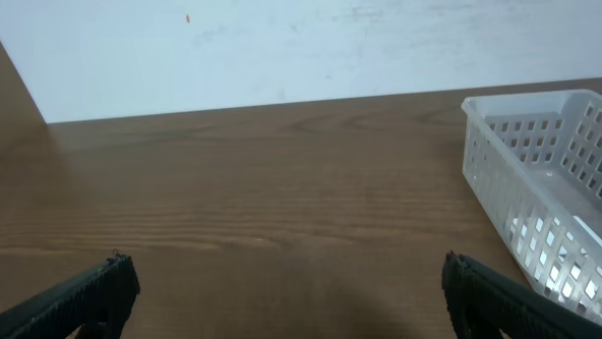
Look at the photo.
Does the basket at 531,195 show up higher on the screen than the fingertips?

Yes.

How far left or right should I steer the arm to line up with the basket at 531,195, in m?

About 0.180 metres to the right, I think.

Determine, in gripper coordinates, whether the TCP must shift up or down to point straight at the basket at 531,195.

Move the gripper down.

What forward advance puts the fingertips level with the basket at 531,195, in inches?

5.2 inches or so.

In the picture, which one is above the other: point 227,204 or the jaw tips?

Point 227,204 appears above the jaw tips in the picture.

